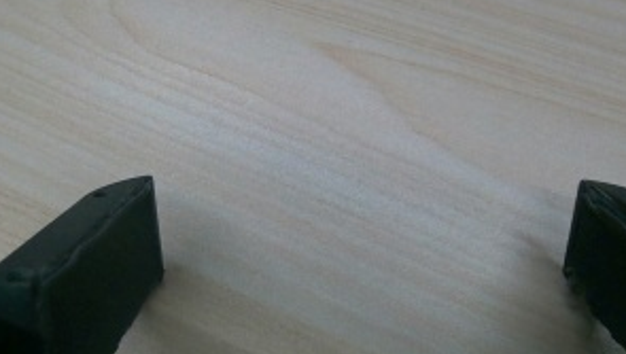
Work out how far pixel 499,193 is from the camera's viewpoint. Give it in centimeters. 11.0 cm
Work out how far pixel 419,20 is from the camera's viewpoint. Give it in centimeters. 13.5 cm
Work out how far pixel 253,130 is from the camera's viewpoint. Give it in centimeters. 11.9 cm
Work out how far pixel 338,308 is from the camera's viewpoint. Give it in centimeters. 9.9 cm
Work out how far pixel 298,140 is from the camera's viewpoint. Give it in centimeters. 11.7 cm
